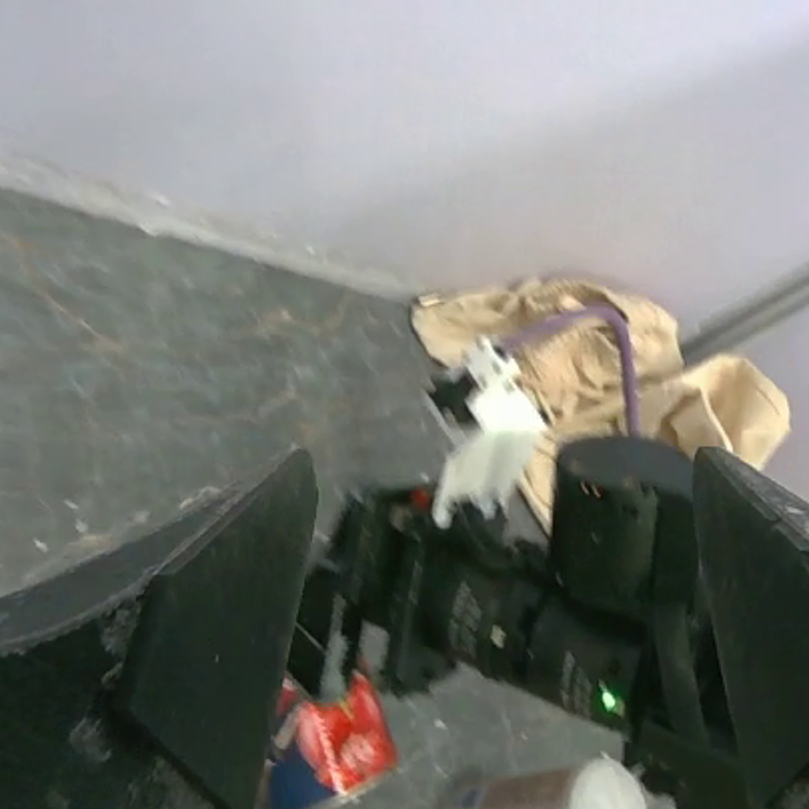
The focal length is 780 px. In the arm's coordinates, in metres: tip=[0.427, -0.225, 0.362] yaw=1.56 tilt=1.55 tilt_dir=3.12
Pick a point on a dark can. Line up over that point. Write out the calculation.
Dark can: pixel (333, 747)
Spot straight below the gripper: (5, 767)
Offset right in the image ≈ 0.126 m
Offset up in the image ≈ 0.013 m
Image right, in the arm's axes = (cos(yaw), sin(yaw)) = (cos(1.56), sin(1.56)) = (0.011, 1.000)
Image up, in the arm's axes = (-sin(yaw), cos(yaw)) = (-1.000, 0.011)
Move = offset right × image right + offset up × image up = 0.126 × (0.011, 1.000) + 0.013 × (-1.000, 0.011) = (-0.012, 0.126) m
New position = tip + move = (0.427, -0.225) + (-0.012, 0.126) = (0.415, -0.099) m
Distance to move = √((-0.012)² + 0.126²) = 0.127 m
Already lined up (within 0.02 m)? 0.127 ≥ 0.02, so no
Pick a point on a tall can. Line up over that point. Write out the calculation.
Tall can: pixel (587, 805)
Spot straight below the gripper: (5, 767)
Offset right in the image ≈ 0.258 m
Offset up in the image ≈ -0.004 m
Image right, in the arm's axes = (cos(yaw), sin(yaw)) = (cos(1.56), sin(1.56)) = (0.011, 1.000)
Image up, in the arm's axes = (-sin(yaw), cos(yaw)) = (-1.000, 0.011)
Move = offset right × image right + offset up × image up = 0.258 × (0.011, 1.000) + (-0.004) × (-1.000, 0.011) = (0.007, 0.258) m
New position = tip + move = (0.427, -0.225) + (0.007, 0.258) = (0.434, 0.033) m
Distance to move = √(0.007² + 0.258²) = 0.258 m
Already lined up (within 0.02 m)? 0.258 ≥ 0.02, so no
